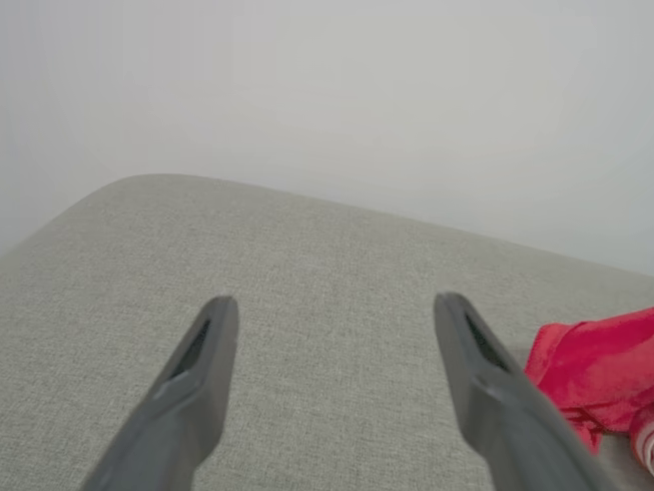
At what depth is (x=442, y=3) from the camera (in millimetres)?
564

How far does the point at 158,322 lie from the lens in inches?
12.61

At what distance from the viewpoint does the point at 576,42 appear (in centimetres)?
57.1

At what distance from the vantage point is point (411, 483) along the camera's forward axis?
247mm

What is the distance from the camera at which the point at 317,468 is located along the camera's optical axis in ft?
0.81

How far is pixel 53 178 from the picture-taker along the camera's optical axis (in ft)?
2.41

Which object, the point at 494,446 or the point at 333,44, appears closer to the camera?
the point at 494,446

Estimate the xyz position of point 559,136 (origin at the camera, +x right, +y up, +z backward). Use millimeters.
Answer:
(301, 141, -626)

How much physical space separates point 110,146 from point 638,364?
678 mm

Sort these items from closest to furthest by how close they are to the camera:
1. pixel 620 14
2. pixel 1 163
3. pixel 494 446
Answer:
1. pixel 494 446
2. pixel 620 14
3. pixel 1 163

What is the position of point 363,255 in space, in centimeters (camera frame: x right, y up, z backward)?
(3.1, -0.9, -42.6)

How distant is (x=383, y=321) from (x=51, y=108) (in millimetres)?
593

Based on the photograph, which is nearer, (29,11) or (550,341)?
(550,341)

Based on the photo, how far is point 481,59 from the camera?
0.59m

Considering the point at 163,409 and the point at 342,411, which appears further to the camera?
the point at 342,411

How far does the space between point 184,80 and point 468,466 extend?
56.7cm

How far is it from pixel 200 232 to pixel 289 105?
27.8cm

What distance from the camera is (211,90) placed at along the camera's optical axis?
0.64 meters

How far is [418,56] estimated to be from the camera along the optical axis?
595mm

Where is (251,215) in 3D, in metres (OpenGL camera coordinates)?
(-0.072, 0.028, -0.472)

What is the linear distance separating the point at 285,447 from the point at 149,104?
54.6 centimetres

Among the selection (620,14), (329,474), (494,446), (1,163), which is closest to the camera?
(494,446)

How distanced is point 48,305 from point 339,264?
21.1cm
